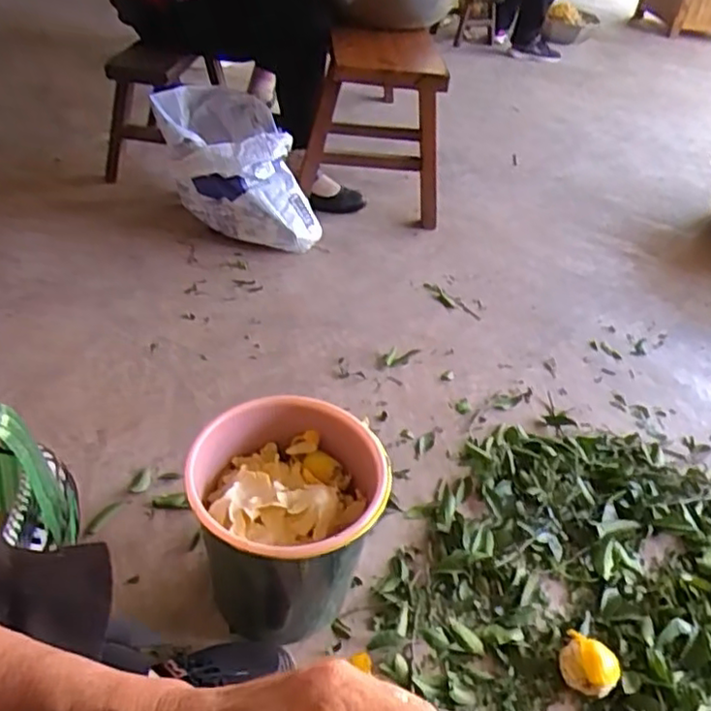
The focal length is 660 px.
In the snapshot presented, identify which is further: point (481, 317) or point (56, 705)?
point (481, 317)

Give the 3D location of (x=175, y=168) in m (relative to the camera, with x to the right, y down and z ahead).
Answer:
(-0.367, -0.383, 1.345)

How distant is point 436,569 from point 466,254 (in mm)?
874

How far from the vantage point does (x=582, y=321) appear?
1.427 metres

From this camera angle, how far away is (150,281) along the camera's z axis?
133.6 centimetres

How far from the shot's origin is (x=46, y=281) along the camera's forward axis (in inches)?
50.92

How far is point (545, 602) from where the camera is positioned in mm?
900

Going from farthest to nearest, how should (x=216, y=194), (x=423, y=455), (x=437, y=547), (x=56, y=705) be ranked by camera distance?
1. (x=216, y=194)
2. (x=423, y=455)
3. (x=437, y=547)
4. (x=56, y=705)

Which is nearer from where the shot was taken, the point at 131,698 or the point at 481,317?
the point at 131,698

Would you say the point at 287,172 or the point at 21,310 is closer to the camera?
the point at 21,310

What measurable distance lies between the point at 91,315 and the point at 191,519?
0.491 m

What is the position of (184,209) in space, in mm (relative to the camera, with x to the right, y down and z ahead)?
(-384, -328, 1481)

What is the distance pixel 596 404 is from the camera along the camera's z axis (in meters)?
1.213

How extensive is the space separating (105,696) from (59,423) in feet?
2.713

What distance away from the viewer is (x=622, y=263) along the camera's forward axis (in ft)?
5.288

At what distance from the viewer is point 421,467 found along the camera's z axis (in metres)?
1.065

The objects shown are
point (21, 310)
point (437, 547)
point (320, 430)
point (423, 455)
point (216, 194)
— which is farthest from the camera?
point (216, 194)

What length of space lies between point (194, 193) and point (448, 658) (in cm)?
103.7

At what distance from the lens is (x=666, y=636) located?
85.4 centimetres

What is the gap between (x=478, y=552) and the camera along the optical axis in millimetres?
932

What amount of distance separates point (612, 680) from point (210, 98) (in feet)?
4.222

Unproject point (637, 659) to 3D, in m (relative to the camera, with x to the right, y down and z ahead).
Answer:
(0.354, 0.381, 0.827)

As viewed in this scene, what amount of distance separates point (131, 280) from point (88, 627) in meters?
1.042
